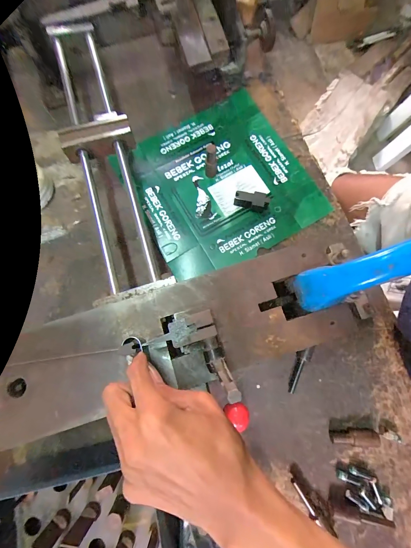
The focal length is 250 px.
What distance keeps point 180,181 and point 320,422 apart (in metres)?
0.44

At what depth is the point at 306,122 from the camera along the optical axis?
4.227 feet

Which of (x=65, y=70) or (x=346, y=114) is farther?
(x=346, y=114)

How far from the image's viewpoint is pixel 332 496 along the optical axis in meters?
0.34

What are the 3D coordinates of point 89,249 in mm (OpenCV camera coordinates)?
(-197, -41, 432)

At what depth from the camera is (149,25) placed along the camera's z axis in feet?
1.41

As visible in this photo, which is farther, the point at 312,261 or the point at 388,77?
the point at 388,77

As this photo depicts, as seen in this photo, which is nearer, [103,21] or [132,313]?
[132,313]

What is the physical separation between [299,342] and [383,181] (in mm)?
404

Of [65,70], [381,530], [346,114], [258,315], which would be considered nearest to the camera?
[258,315]

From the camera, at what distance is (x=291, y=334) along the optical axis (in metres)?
0.27

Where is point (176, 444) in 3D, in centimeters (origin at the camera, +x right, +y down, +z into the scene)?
(-1.9, 11.2, 16.6)

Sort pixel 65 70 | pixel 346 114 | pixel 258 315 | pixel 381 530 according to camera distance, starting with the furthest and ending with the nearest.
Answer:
pixel 346 114, pixel 65 70, pixel 381 530, pixel 258 315

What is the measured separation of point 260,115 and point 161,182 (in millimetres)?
224

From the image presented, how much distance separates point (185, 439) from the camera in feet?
0.56

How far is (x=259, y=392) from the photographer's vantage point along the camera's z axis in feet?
1.22

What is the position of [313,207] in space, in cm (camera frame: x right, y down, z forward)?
(18.3, -11.2, 43.0)

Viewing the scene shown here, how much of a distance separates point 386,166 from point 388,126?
18.7cm

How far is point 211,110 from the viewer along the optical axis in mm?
478

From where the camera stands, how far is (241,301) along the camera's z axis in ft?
0.92

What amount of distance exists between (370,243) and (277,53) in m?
1.68

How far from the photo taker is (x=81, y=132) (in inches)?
13.40

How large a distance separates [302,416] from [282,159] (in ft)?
1.36
